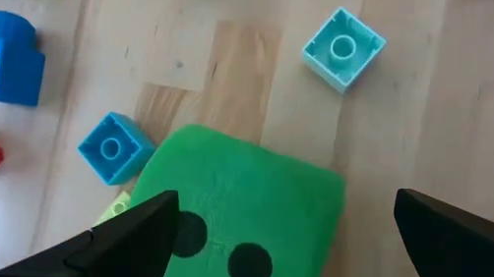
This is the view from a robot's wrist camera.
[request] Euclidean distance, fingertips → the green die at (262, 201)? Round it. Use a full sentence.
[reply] The separation between the fingertips and the green die at (262, 201) measures 1 cm.
